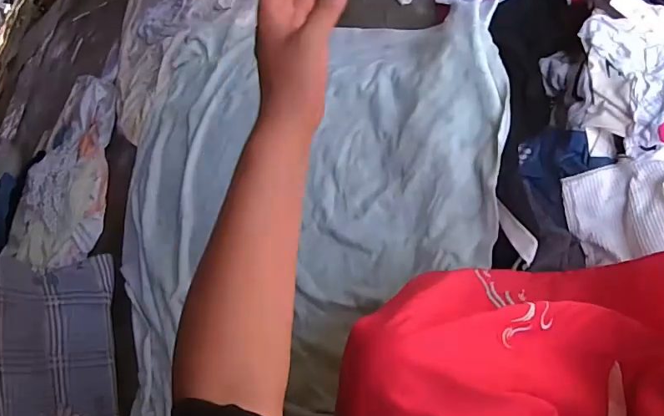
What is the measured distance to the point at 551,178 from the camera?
91.2cm

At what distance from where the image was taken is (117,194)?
1.771m

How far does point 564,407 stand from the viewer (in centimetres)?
52.6

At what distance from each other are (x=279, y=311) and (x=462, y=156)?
702mm

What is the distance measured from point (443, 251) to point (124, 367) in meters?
1.078

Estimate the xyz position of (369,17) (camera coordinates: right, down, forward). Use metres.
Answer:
(0.082, -0.559, 1.448)

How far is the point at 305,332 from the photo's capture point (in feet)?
3.822

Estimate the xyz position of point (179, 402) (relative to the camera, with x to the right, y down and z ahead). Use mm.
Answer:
(-126, 141, 366)

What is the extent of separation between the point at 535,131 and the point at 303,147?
765 millimetres

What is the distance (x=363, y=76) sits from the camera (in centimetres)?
126.9

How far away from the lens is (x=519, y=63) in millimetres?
1010

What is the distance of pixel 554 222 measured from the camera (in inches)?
35.53

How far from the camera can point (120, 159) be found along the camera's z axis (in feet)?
6.046

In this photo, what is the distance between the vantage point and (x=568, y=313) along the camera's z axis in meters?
0.627

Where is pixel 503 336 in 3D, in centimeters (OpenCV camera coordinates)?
(20.2, 15.3, 57.4)

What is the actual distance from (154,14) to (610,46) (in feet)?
6.140
